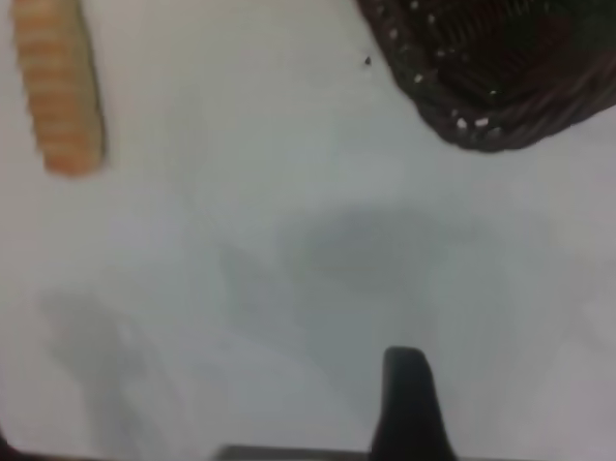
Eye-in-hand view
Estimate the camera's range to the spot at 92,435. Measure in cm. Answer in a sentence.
The spot at 92,435 sits 64.2 centimeters from the camera.
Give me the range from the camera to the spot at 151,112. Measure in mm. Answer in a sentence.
The distance from the camera to the spot at 151,112 is 465 millimeters.
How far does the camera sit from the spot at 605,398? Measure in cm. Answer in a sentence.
The depth of the spot at 605,398 is 31.4 centimeters.
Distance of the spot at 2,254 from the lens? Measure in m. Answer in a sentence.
From the viewpoint of this photo, the spot at 2,254 is 0.655 meters away.
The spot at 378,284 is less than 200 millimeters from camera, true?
No.
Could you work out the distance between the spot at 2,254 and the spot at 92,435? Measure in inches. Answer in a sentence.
distance from the spot at 2,254 to the spot at 92,435 is roughly 8.2 inches
